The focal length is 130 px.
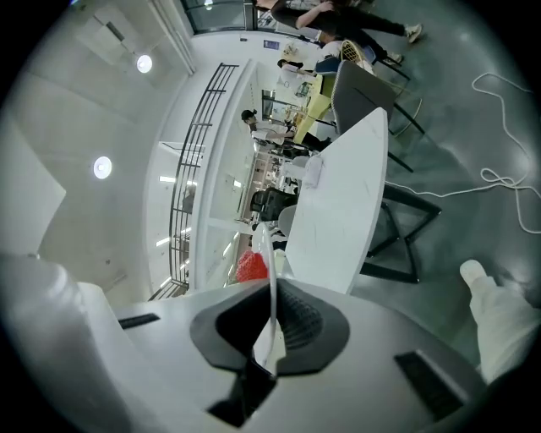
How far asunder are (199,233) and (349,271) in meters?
3.945

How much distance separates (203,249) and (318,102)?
13.822 ft

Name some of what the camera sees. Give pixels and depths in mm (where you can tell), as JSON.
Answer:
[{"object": "table", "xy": [338, 212], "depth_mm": 418}, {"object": "strawberries", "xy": [249, 266]}]

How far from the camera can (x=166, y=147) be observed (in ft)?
12.271

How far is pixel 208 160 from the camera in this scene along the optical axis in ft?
10.229

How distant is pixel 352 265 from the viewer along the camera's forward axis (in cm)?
29.1

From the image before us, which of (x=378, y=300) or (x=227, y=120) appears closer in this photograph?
(x=378, y=300)

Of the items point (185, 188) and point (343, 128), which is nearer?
point (343, 128)

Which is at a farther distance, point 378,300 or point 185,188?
point 185,188

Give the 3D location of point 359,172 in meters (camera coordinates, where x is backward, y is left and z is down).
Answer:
(-0.331, -0.261, -0.130)

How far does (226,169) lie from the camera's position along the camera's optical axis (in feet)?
13.036

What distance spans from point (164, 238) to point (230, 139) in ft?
17.628

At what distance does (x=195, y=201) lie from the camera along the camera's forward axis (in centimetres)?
322.1

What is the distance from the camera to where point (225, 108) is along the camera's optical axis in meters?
2.955

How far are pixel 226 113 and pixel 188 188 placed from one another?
100.72 inches

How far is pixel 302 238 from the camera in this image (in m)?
0.736

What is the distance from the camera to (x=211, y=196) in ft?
10.986

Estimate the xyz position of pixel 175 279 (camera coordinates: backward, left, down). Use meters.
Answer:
(-3.733, 3.588, 2.332)
